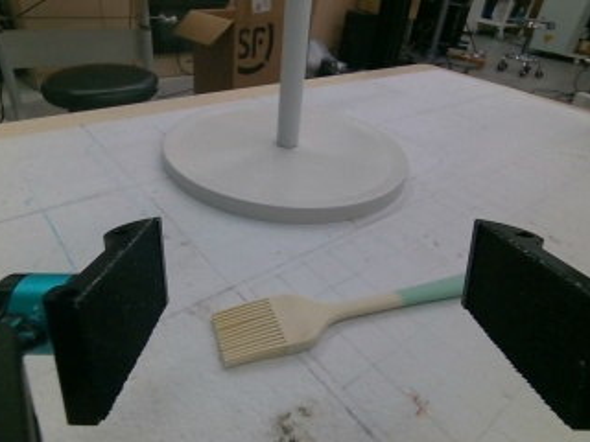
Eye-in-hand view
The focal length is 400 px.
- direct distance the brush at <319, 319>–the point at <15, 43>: 76.7 inches
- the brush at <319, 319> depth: 7.7 inches
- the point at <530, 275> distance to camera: 3.2 inches
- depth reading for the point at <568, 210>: 12.9 inches
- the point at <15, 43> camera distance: 61.6 inches
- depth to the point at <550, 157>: 16.5 inches
